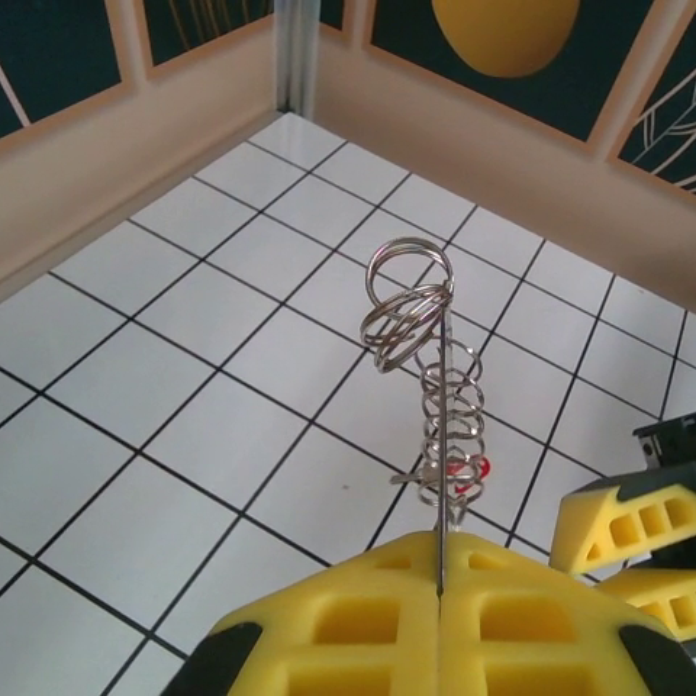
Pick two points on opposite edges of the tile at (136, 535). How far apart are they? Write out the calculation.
Physical size ≈ 9.4 cm
Edge pixels: (92, 503), (189, 575)
Size in the image = sqrt((189 - 92)^2 + (575 - 503)^2) = 121 px
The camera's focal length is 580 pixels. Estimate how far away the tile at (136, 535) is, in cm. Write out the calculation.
Distance = focal length * physical size / size in the image = 580 * 9.4 / 121 = 45.1 cm
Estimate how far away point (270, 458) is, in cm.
48.3
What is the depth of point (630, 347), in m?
0.663
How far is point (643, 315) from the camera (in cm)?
70.2
